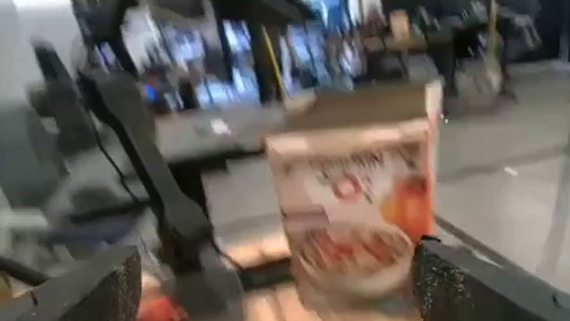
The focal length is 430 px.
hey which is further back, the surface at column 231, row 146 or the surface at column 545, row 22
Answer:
surface at column 545, row 22
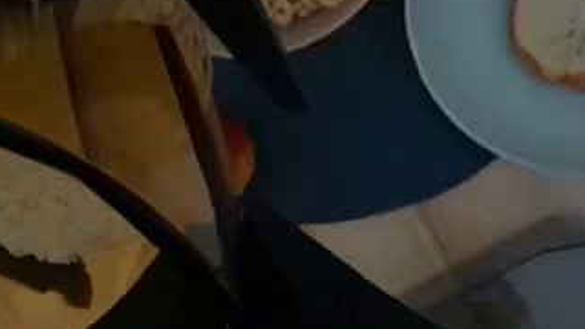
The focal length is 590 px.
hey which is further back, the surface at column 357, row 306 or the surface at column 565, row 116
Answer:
surface at column 565, row 116
